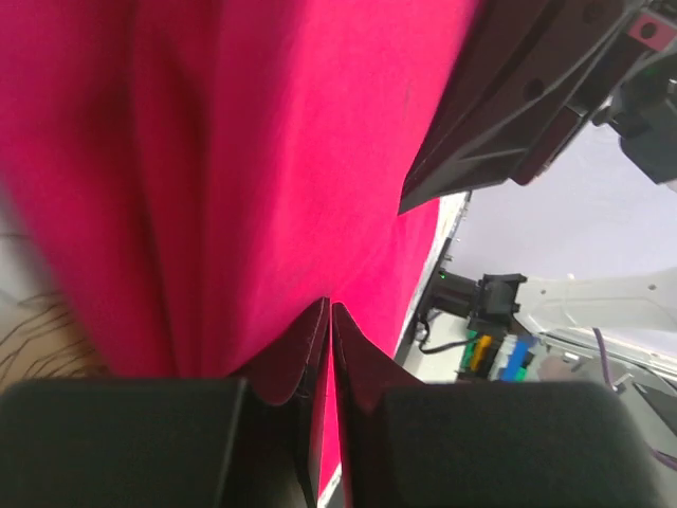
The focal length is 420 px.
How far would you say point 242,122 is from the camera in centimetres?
10.0

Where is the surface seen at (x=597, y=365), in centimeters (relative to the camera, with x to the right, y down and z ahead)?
(63.9, 25.8, 98.2)

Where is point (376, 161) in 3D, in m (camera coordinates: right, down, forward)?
(0.018, -0.038, 0.165)

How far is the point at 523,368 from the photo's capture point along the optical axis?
2.737 meters

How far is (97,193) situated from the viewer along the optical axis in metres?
0.075

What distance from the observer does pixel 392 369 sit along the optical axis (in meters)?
0.084

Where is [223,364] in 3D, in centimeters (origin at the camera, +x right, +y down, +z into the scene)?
(-2.9, 2.9, 11.2)

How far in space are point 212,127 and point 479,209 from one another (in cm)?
84.4

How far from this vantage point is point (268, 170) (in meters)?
0.106

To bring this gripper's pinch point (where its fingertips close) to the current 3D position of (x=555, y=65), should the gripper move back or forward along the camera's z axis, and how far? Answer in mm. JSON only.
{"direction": "forward", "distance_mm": 26}

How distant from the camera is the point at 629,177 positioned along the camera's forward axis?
70.8 cm

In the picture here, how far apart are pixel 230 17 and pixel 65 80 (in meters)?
0.040

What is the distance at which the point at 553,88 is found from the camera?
7.23 inches

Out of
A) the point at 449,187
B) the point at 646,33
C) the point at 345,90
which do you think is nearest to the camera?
the point at 345,90

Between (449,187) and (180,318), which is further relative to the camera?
(449,187)

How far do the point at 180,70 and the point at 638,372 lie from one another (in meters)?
1.087

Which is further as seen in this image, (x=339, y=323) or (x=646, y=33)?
(x=646, y=33)

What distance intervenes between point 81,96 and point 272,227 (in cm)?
5.6

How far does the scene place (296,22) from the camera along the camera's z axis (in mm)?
97

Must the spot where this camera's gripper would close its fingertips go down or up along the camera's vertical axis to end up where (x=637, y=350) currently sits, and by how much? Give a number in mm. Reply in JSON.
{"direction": "down", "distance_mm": 174}

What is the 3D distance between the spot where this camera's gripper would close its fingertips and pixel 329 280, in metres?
0.017

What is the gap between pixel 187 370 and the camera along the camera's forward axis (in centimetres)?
10.7

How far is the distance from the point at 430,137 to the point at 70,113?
166 millimetres

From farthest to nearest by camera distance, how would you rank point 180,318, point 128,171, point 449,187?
point 449,187
point 180,318
point 128,171

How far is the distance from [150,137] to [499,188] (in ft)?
2.738

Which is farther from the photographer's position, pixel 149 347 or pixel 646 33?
pixel 646 33

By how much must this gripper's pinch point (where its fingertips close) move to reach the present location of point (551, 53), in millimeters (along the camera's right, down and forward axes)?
(96, -105, 26)
